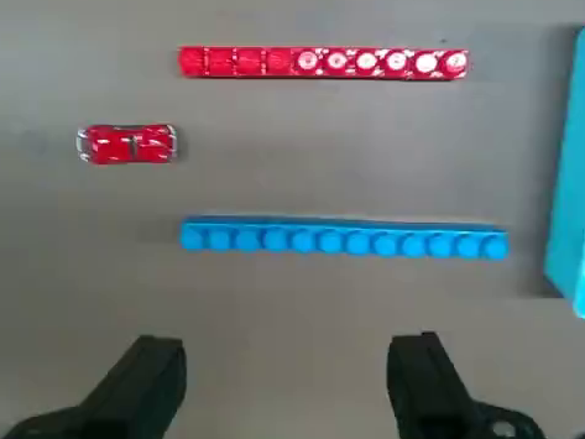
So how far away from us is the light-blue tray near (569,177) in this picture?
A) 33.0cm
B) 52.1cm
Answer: B) 52.1cm
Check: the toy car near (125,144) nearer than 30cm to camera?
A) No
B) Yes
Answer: A) No
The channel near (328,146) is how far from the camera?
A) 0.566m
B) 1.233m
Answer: A) 0.566m
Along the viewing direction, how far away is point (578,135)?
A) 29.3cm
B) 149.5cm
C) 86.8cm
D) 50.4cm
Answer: D) 50.4cm
